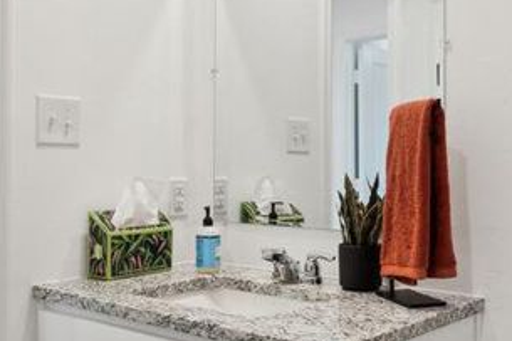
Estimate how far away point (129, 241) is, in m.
1.91
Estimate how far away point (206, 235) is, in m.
2.07
